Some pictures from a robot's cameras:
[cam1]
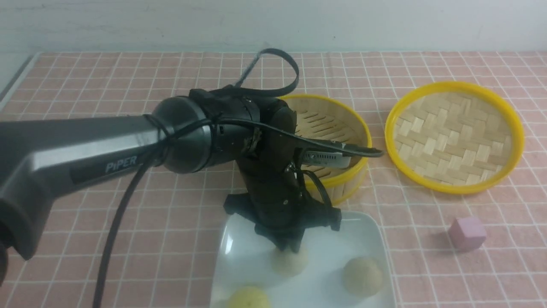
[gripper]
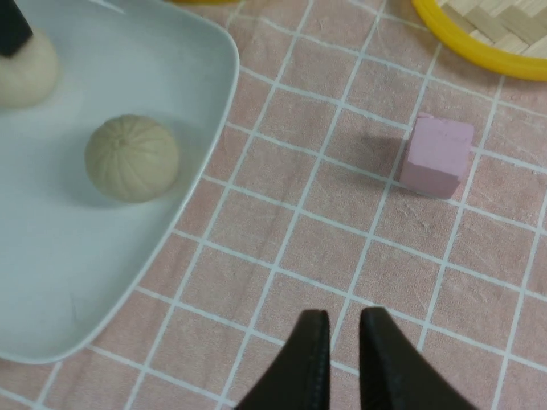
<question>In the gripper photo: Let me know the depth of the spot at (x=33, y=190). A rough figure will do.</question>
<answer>0.35 m</answer>
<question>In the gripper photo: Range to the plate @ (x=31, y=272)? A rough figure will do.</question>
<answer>0.33 m</answer>
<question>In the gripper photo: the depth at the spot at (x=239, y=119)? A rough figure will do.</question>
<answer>0.35 m</answer>
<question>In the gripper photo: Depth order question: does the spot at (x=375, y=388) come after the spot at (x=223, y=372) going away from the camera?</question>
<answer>no</answer>
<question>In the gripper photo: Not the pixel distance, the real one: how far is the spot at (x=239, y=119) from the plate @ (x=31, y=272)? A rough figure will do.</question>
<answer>0.16 m</answer>
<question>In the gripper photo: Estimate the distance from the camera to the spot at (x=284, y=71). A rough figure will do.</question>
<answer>0.36 m</answer>
